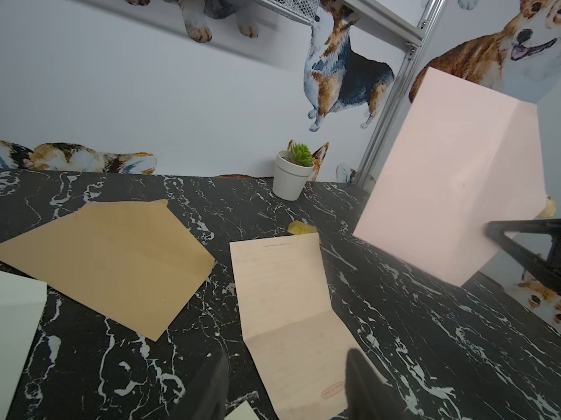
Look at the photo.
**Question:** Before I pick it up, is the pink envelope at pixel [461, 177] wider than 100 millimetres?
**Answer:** Yes.

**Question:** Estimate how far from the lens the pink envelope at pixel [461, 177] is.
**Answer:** About 267 millimetres.

